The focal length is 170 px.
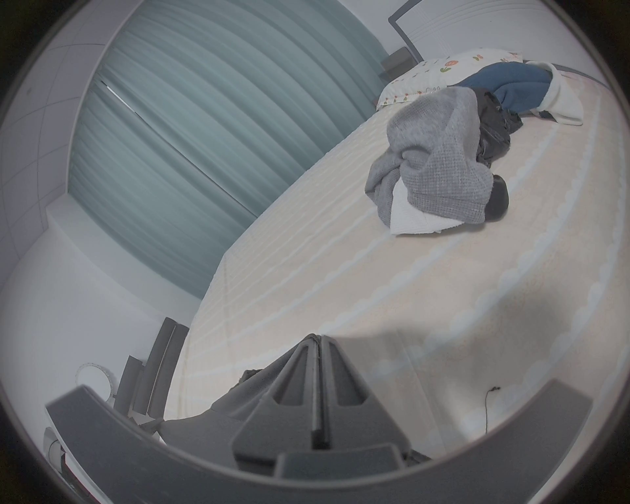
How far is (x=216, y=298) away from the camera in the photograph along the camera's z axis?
0.691 m

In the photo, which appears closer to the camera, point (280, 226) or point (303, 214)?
point (303, 214)

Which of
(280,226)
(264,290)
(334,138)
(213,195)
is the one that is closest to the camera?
(264,290)

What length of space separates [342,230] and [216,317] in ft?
1.798

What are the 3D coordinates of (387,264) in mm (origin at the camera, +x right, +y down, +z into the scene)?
(94, 16, 207)

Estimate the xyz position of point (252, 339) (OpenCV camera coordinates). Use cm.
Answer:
(-12.8, 17.8, 31.4)

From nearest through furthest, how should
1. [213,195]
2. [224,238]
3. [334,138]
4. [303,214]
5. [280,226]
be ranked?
[303,214]
[280,226]
[334,138]
[213,195]
[224,238]

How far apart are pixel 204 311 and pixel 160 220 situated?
1.359 metres

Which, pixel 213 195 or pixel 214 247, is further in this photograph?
pixel 214 247

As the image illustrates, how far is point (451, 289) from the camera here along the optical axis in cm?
13.6

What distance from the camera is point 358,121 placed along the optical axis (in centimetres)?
106.2

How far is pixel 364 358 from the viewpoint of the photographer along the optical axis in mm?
156

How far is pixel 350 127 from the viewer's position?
108.1 cm

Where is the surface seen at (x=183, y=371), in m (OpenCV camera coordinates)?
(-0.543, 0.493, 0.498)

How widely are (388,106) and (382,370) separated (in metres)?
1.066

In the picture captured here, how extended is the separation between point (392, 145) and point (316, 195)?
0.376 m

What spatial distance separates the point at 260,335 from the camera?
305mm

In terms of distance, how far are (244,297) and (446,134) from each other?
543 mm

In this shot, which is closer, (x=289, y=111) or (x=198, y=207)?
(x=289, y=111)

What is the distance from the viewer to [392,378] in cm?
12.6

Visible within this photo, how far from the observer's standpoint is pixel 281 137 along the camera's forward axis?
1.091 meters

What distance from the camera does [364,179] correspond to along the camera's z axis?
38.9 centimetres

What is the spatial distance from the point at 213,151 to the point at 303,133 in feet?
2.363
